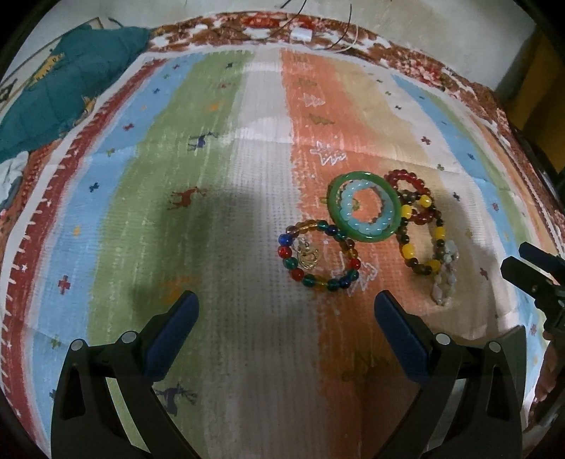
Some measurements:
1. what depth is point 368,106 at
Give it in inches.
12.4 in
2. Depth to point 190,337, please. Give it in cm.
12.5 cm
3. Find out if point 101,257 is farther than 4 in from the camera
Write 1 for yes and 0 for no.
1
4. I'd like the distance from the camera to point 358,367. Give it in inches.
5.1 in
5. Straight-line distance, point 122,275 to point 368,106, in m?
0.419 m
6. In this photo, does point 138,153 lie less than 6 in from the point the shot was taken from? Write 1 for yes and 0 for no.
0
